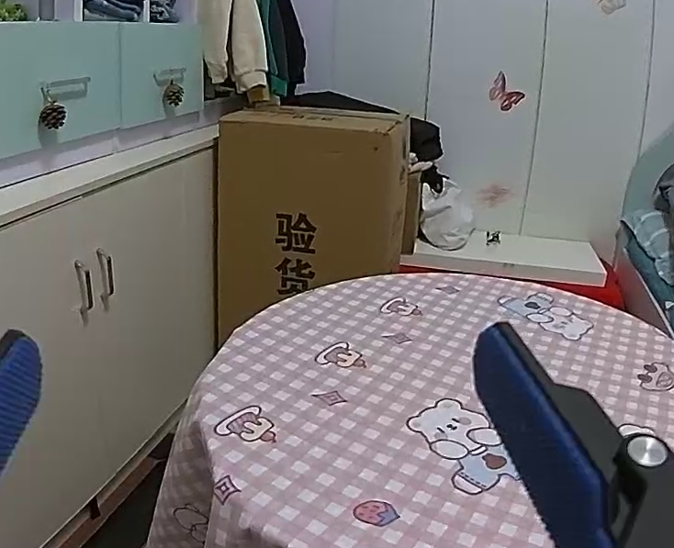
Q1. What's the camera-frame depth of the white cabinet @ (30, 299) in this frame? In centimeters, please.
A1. 84.6 cm

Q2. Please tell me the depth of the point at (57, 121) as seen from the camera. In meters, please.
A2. 0.906 m

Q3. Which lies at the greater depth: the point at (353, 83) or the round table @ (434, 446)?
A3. The point at (353, 83)

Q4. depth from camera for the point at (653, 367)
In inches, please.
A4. 23.1 in

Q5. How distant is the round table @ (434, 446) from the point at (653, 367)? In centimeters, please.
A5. 30.6 cm

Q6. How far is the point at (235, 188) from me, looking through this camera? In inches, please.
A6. 55.4 in

